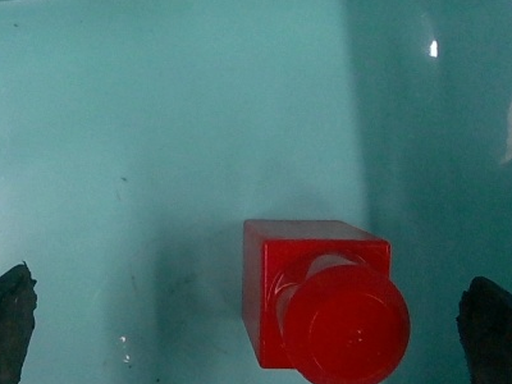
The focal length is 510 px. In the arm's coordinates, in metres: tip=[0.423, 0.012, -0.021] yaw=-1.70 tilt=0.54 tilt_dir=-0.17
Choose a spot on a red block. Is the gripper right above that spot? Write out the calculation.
Red block: pixel (321, 293)
Spot straight below the gripper: (227, 247)
Error right in the picture ≈ 0.014 m
Error up in the picture ≈ 0.000 m
Picture right, in the arm's axes = (cos(yaw), sin(yaw)) = (cos(-1.70), sin(-1.70)) = (-0.129, -0.992)
Picture up, in the arm's axes = (-sin(yaw), cos(yaw)) = (0.992, -0.129)
Move = error right × picture right + error up × picture up = 0.014 × (-0.129, -0.992) + 0.000 × (0.992, -0.129) = (-0.002, -0.014) m
Target = tip + move = (0.423, 0.012) + (-0.002, -0.014) = (0.421, -0.002) m
Distance to move = √((-0.002)² + (-0.014)²) = 0.014 m
Lined up (within 0.02 m)? 0.014 < 0.02, so yes
